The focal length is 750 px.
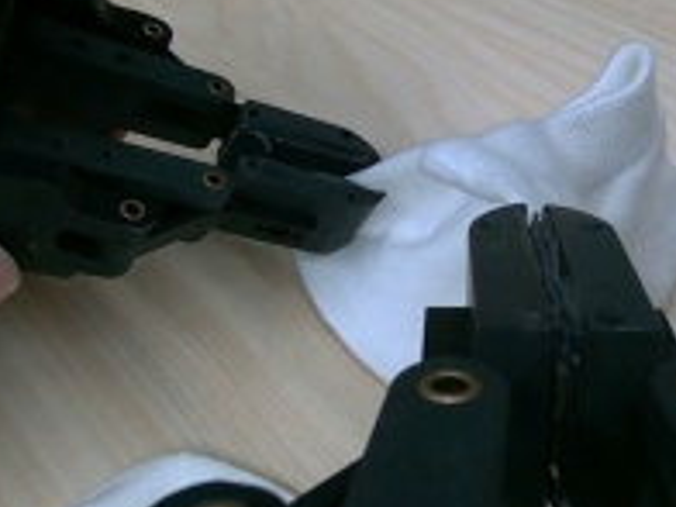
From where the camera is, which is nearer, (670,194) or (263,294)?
(670,194)

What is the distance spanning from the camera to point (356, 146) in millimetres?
207

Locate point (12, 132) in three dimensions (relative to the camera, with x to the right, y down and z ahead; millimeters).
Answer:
(-65, -25, 163)

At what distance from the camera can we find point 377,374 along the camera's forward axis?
0.644 ft

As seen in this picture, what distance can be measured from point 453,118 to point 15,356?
146mm

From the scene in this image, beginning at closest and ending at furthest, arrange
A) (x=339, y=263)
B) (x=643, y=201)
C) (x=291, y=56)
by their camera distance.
(x=643, y=201), (x=339, y=263), (x=291, y=56)

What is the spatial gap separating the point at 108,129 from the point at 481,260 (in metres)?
0.142

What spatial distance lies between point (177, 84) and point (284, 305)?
0.066m

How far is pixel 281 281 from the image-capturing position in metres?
0.221

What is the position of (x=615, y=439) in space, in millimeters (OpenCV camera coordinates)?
(27, 18, 71)

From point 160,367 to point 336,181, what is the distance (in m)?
0.074

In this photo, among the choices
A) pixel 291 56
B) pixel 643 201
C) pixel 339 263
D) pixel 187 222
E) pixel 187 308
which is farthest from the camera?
pixel 291 56

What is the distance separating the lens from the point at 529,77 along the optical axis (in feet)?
0.751

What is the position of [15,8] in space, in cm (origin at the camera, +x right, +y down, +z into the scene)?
(-7.4, -5.7, 18.6)

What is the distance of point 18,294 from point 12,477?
0.185 feet

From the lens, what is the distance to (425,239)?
18.9cm

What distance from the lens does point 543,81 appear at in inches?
8.91

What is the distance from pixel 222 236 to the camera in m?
0.235

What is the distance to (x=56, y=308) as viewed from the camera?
9.47 inches

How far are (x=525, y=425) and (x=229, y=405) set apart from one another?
143mm

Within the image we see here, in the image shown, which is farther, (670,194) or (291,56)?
(291,56)

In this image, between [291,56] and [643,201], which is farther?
[291,56]

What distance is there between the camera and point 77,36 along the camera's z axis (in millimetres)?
189
